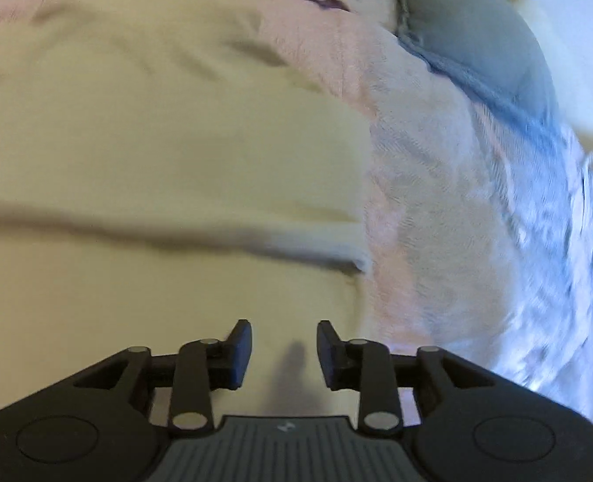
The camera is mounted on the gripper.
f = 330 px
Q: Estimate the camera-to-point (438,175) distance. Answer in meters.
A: 0.308 m.
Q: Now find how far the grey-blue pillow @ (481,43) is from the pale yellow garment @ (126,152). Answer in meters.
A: 0.509 m.
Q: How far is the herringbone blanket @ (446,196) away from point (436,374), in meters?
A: 0.264 m.
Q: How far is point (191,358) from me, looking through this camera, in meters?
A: 0.088 m.
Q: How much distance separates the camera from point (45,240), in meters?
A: 0.130 m.
